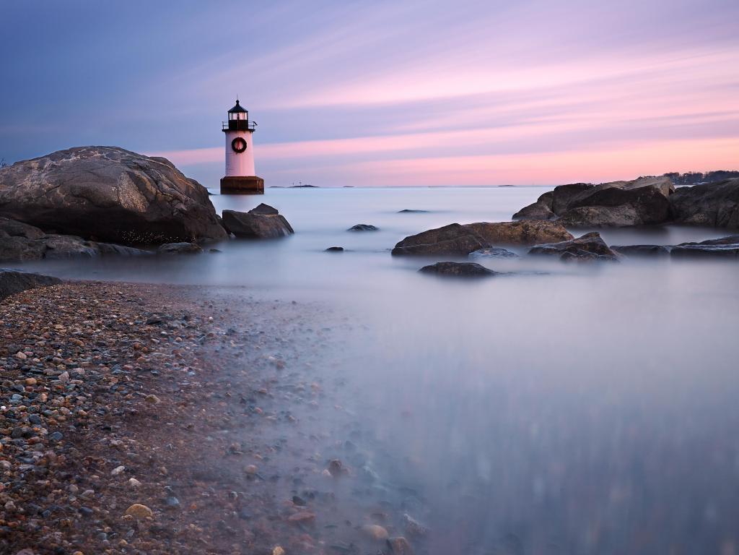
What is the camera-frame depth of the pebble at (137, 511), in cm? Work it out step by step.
Edge pixels: (125, 511), (153, 514)
Actual size parallel to the image plane ≈ 10.6 cm
Apparent size = √((153 - 125)² + (514 - 511)²) = 28 px
Focal length ≈ 610 px
Depth = focal length × actual size / apparent size = 610 × 10.6 / 28 = 230.9 cm
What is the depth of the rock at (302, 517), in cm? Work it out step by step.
Edge pixels: (288, 518), (314, 516)
Actual size parallel to the image plane ≈ 10.5 cm
Apparent size = √((314 - 288)² + (518 - 516)²) = 26 px
Depth = focal length × actual size / apparent size = 610 × 10.5 / 26 = 246.3 cm
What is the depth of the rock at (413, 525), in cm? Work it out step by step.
Edge pixels: (402, 515), (428, 532)
Actual size parallel to the image plane ≈ 12.3 cm
Apparent size = √((428 - 402)² + (532 - 515)²) = 31 px
Depth = focal length × actual size / apparent size = 610 × 12.3 / 31 = 242.0 cm
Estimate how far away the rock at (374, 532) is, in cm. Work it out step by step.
Edge pixels: (364, 525), (388, 537)
Actual size parallel to the image plane ≈ 10.7 cm
Apparent size = √((388 - 364)² + (537 - 525)²) = 27 px
Depth = focal length × actual size / apparent size = 610 × 10.7 / 27 = 241.7 cm
